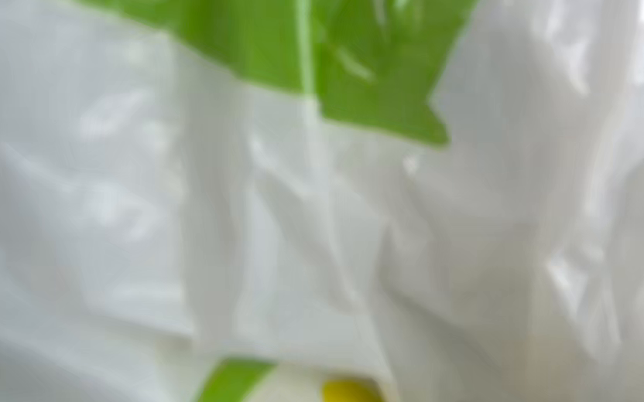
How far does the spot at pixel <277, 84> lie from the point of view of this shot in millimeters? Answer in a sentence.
The spot at pixel <277, 84> appears at a camera distance of 49 millimetres.
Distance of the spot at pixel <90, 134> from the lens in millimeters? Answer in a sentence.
Relative to the camera, the spot at pixel <90, 134> sits at a depth of 51 millimetres.
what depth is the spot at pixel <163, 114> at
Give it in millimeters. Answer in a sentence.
The depth of the spot at pixel <163, 114> is 52 millimetres.
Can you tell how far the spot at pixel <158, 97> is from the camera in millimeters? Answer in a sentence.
The spot at pixel <158, 97> is at a depth of 52 millimetres.
